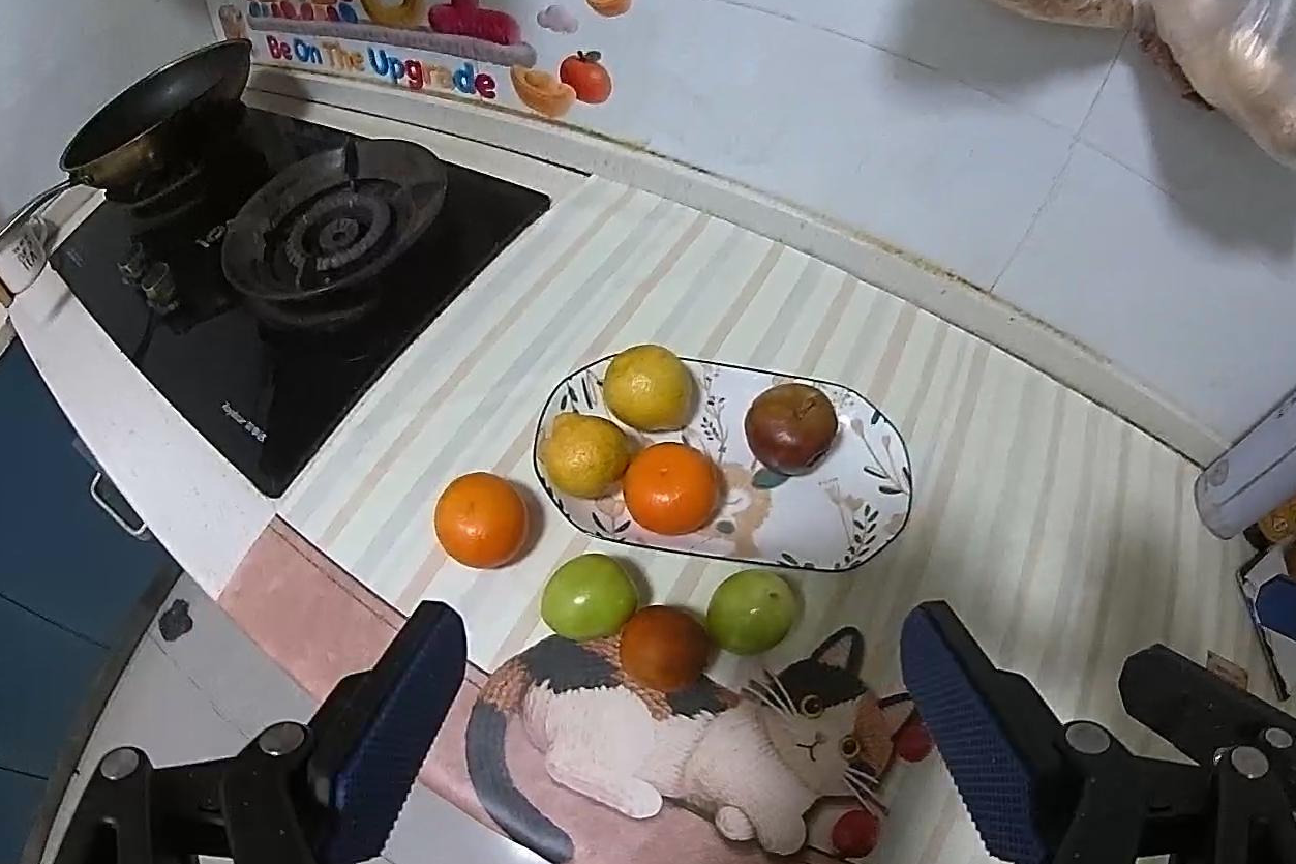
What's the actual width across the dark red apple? About 6.4 cm
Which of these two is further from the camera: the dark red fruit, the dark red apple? The dark red apple
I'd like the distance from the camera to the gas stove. About 52.1 cm
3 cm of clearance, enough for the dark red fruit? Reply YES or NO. NO
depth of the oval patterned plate About 45.4 cm
